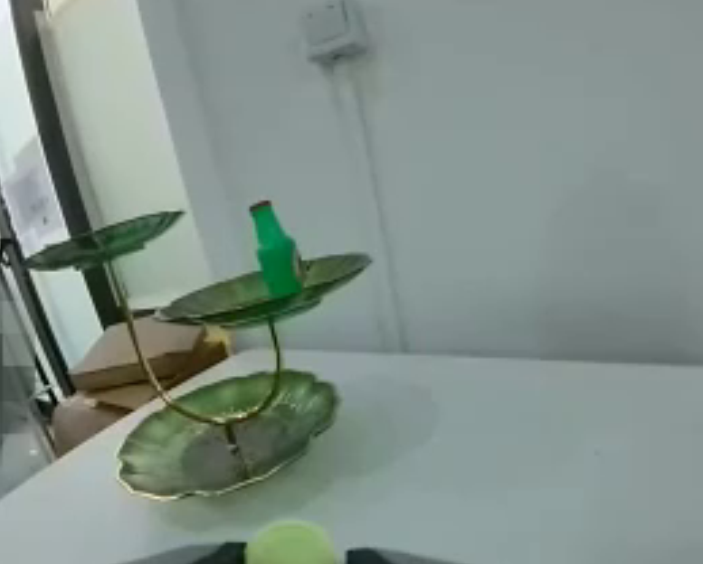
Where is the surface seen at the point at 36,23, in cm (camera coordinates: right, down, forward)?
(-119.9, -110.4, 125.9)

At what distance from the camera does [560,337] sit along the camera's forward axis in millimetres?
592

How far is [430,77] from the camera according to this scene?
1.885 ft

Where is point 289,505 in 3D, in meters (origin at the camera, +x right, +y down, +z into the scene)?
(-0.051, 0.195, 0.321)

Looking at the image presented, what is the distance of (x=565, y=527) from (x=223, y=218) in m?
0.714

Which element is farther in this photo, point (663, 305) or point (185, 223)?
point (185, 223)

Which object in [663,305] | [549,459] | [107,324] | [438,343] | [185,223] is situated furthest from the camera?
[107,324]

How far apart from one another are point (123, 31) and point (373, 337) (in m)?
1.271

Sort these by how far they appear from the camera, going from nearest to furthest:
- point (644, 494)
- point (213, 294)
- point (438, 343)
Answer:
point (644, 494)
point (213, 294)
point (438, 343)

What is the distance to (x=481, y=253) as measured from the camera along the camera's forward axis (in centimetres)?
61.4

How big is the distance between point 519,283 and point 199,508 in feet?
1.702

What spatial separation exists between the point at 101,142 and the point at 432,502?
157.9 cm

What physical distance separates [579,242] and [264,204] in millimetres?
440

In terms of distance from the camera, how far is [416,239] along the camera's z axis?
65.0 cm

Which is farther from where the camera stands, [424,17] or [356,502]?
[424,17]

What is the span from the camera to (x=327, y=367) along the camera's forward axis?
2.027 ft

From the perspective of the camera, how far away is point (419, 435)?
398 millimetres

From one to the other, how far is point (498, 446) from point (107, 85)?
1.561m

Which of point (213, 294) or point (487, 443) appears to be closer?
point (487, 443)

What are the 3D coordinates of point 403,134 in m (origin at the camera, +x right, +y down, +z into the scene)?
(0.079, -0.221, 0.614)

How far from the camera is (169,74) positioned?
2.332 feet

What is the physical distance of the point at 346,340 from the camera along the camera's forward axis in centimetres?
74.9

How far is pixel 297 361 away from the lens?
663mm
